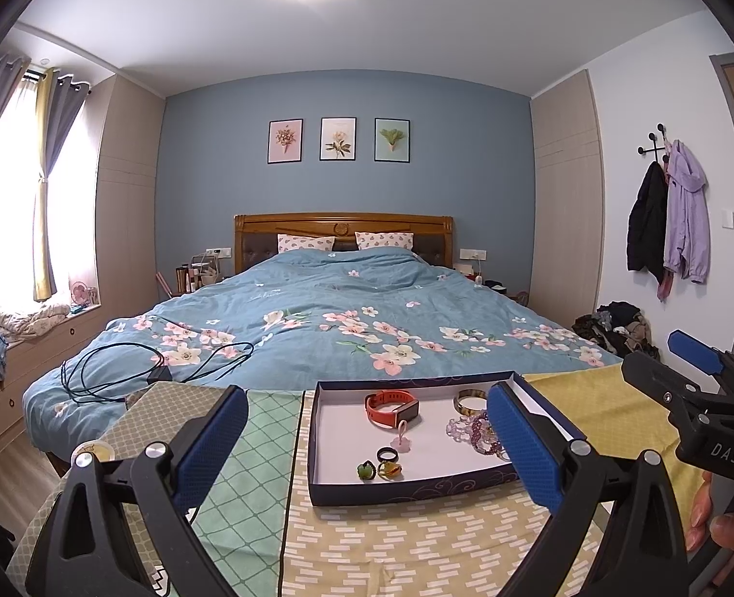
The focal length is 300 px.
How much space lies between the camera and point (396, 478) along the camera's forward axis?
0.256 m

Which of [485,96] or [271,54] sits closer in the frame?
[271,54]

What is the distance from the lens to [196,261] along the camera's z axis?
2.392 meters

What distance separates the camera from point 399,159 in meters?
2.317

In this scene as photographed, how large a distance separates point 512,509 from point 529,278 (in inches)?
110.77

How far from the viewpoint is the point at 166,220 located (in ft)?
7.605

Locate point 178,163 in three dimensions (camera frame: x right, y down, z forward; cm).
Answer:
(-178.6, -128.4, 220.7)

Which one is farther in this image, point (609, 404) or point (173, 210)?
point (173, 210)

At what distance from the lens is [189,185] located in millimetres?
2266

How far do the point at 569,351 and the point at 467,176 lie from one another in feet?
6.697

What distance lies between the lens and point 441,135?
2.278 metres

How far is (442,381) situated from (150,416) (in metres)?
0.417

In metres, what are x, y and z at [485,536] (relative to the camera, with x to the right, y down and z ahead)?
(0.100, 0.200, 0.176)

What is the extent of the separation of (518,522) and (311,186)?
250.7cm

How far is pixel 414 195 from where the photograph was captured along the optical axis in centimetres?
238.9

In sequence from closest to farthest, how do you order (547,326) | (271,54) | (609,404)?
1. (609,404)
2. (547,326)
3. (271,54)

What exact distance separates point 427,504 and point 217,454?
0.226 meters

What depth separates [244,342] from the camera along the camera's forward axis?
0.830 meters

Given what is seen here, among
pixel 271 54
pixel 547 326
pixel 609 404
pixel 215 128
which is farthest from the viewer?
pixel 215 128

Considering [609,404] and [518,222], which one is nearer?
[609,404]

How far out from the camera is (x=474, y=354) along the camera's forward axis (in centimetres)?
75.9

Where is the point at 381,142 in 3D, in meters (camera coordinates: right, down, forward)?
(0.123, -1.322, 2.279)

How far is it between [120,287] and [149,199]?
2.931ft
